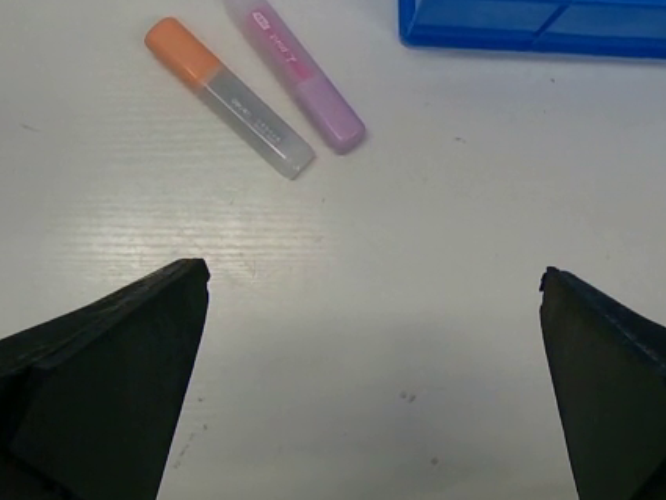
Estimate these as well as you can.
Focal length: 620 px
Measured in 3D, the distance from point (301, 320) to point (213, 11) is 19.4 cm.
From the lens, point (372, 159) is about 37.5 cm away.
Between point (577, 336) and point (155, 481), the distance is 8.7 cm.
The distance from the camera to point (66, 408) is 9.4 cm.
Point (155, 481) lies at roughly 12.8 cm from the camera.
The estimated depth of point (301, 320) from the camera is 36.6 cm.
Between point (577, 336) and point (273, 237), the more distant from the lens is point (273, 237).
